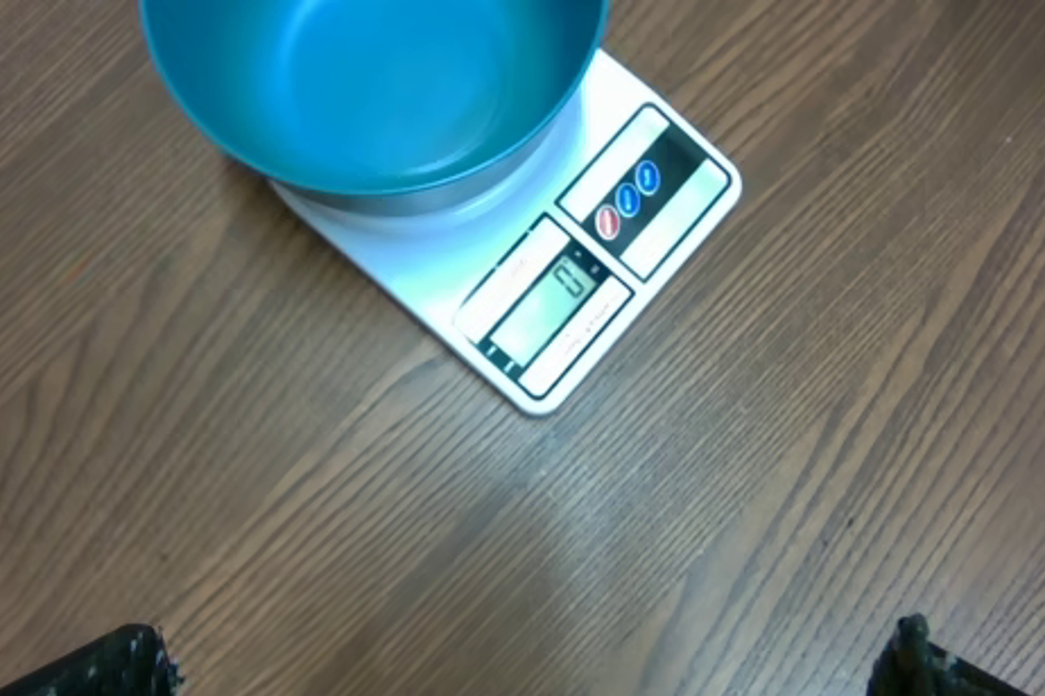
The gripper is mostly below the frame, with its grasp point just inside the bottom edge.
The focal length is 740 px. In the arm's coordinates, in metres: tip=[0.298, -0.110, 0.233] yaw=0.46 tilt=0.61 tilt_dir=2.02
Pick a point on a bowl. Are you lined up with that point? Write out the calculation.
Bowl: at (369, 91)
Going straight down, the gripper lands at: (523, 564)
Gap right in the image ~ -0.069 m
Gap up in the image ~ 0.204 m
Image right, in the arm's axes = (cos(yaw), sin(yaw)) = (cos(0.46), sin(0.46)) = (0.896, 0.444)
Image up, in the arm's axes = (-sin(yaw), cos(yaw)) = (-0.444, 0.896)
Move = gap right * image right + gap up * image up = -0.069 * (0.896, 0.444) + 0.204 * (-0.444, 0.896) = (-0.152, 0.152) m
Target = tip + move = (0.298, -0.110) + (-0.152, 0.152) = (0.146, 0.042) m
Length of the move = sqrt((-0.152)**2 + 0.152**2) = 0.215 m
Lined up (within 0.02 m)? 0.215 >= 0.02, so no
